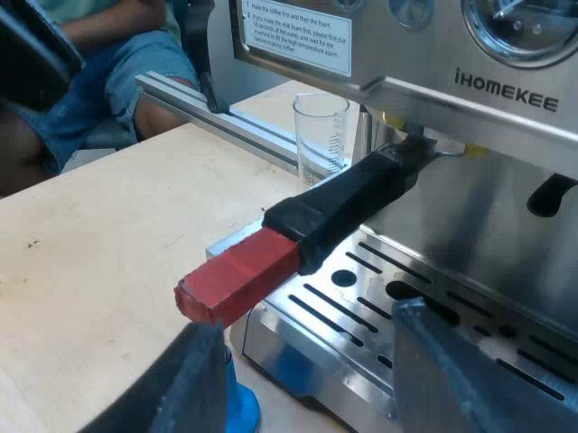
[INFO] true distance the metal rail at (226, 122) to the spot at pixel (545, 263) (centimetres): 43.7
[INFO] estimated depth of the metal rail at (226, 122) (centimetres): 68.0
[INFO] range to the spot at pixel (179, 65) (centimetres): 107.5
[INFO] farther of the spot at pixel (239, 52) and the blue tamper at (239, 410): blue tamper at (239, 410)
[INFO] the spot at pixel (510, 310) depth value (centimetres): 37.4
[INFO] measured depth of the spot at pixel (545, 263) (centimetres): 35.0
